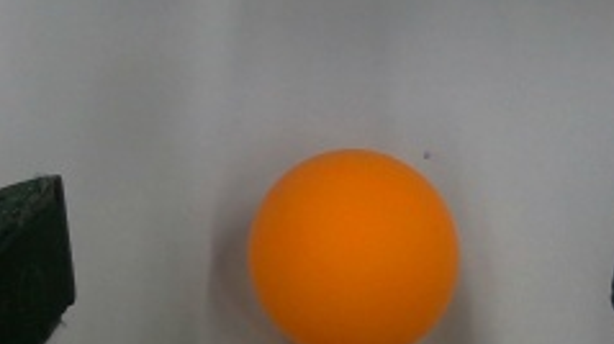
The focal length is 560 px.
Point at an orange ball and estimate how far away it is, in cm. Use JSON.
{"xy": [355, 242], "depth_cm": 9.6}
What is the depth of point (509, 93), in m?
0.146
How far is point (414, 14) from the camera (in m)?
0.154
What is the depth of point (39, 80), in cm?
14.4
